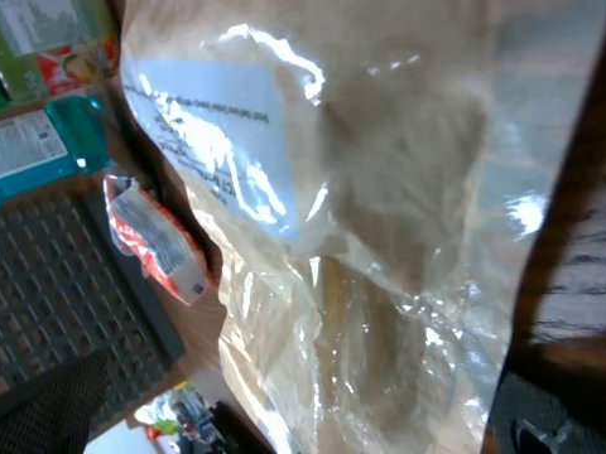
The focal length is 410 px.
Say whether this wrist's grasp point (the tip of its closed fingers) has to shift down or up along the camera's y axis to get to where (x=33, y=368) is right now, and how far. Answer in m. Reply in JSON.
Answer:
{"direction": "down", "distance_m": 0.166}

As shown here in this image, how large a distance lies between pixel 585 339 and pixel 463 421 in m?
0.046

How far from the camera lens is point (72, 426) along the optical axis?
8.4cm

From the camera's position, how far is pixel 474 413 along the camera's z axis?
3.96 inches

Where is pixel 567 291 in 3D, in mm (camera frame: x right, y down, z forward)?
(44, 11, 69)

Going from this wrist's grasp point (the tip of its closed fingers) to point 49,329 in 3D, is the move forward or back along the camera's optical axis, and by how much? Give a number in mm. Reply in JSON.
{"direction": "forward", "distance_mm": 489}

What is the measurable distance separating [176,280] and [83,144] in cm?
16.5

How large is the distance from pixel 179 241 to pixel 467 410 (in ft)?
0.615

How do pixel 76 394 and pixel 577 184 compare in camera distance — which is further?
pixel 76 394

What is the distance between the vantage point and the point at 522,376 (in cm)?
8.7

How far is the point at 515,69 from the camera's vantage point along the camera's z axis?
0.199 ft

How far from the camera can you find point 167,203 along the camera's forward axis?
0.899ft

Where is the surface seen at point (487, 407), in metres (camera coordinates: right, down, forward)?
(0.044, 0.043, 0.097)

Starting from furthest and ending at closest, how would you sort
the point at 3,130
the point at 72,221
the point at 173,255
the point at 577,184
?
the point at 72,221, the point at 3,130, the point at 173,255, the point at 577,184

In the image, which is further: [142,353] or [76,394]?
[142,353]

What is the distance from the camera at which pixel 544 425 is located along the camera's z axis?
0.252 ft

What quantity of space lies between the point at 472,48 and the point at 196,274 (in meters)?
0.221

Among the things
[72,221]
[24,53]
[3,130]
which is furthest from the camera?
[72,221]

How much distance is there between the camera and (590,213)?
60 mm

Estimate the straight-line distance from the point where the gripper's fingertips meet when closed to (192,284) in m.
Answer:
0.178

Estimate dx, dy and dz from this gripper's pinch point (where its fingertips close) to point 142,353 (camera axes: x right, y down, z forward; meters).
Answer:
(-0.254, 0.167, 0.549)

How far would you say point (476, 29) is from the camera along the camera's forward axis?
6.3cm

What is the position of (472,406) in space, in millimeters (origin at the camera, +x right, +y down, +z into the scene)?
(41, 44, 100)

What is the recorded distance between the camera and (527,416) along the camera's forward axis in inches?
3.24

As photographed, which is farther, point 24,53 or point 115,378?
point 115,378

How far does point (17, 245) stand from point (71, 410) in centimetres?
61.4
